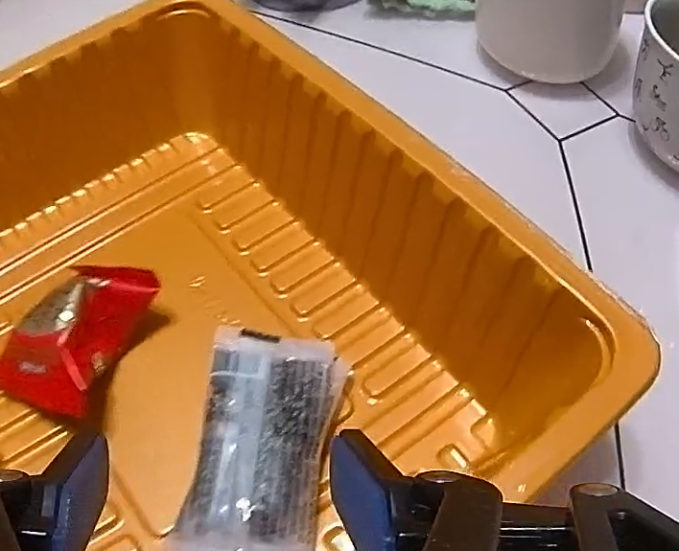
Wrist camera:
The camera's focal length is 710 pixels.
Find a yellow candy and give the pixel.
No yellow candy in view, so I can't say.
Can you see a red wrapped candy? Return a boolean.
true
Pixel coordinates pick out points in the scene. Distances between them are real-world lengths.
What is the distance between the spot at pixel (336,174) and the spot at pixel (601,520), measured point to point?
21.4 centimeters
